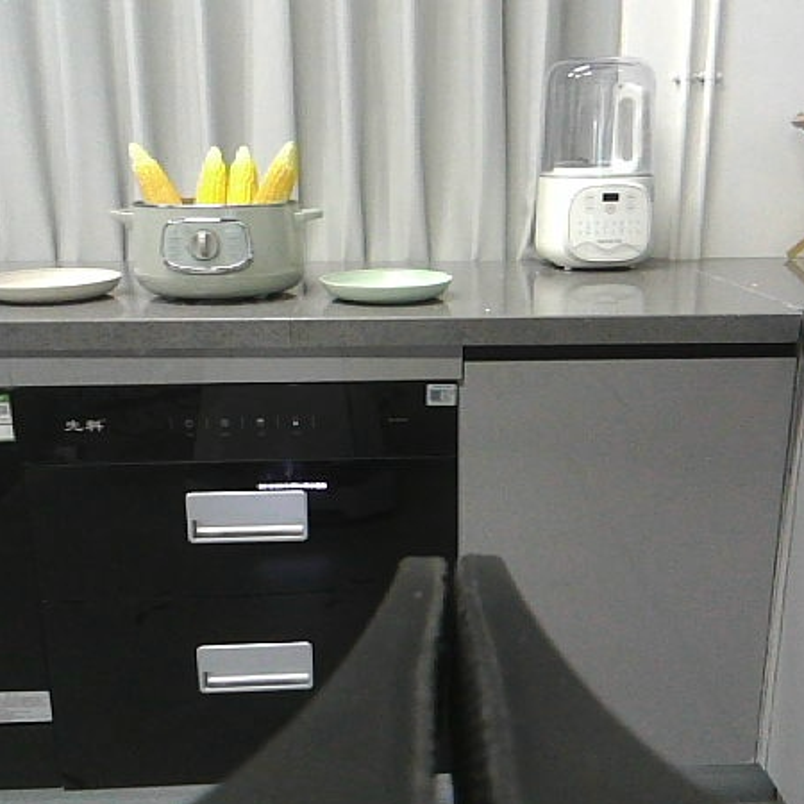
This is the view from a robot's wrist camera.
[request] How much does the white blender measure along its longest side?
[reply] About 0.36 m
